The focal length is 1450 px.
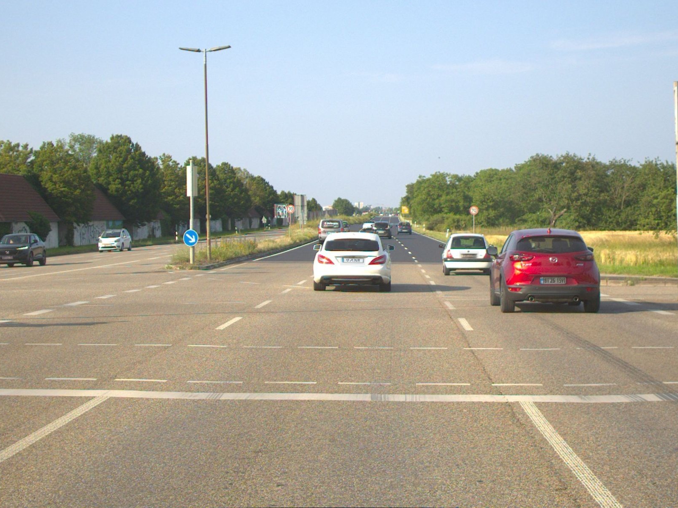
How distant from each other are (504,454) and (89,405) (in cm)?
428

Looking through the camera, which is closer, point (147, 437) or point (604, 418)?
point (147, 437)

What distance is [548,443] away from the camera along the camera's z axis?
426 inches

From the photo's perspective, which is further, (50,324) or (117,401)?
(50,324)

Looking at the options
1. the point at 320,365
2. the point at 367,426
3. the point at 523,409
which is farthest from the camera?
the point at 320,365

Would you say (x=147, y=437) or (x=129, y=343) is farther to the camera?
(x=129, y=343)

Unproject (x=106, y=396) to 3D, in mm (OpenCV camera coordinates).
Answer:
(-2165, 1323, 13522)

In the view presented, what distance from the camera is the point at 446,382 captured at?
15323 millimetres

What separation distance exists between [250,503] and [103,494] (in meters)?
0.94

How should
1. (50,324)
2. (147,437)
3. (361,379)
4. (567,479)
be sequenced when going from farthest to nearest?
(50,324) → (361,379) → (147,437) → (567,479)

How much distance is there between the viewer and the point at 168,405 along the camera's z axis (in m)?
13.0

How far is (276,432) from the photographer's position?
1136cm

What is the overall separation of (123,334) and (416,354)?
5030 mm

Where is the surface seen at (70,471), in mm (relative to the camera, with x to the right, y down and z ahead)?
(-1739, 1399, 9402)

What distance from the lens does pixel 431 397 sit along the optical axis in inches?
547

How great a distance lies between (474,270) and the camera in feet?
156

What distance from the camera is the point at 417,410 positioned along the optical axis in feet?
42.2

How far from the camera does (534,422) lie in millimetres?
12038

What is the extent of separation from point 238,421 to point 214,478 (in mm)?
2857

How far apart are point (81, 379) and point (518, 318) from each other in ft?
39.9

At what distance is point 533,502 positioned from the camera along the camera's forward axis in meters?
8.49

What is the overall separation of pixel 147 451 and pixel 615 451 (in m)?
3.37

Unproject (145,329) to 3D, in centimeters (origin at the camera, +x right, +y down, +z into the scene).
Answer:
(-300, 116, 2246)
